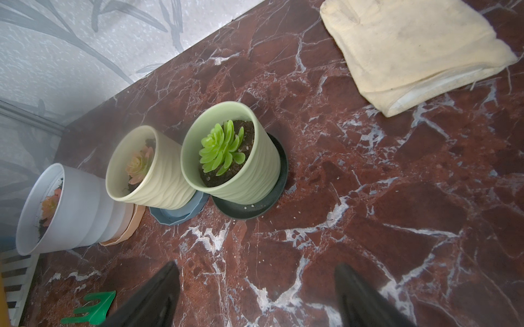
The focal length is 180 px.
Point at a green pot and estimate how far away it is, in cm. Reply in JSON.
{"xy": [246, 188], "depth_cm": 20.7}
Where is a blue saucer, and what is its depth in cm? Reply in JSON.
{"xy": [168, 217], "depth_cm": 32.0}
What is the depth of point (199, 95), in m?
0.40
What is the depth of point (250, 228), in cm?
25.9
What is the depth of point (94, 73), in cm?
54.3
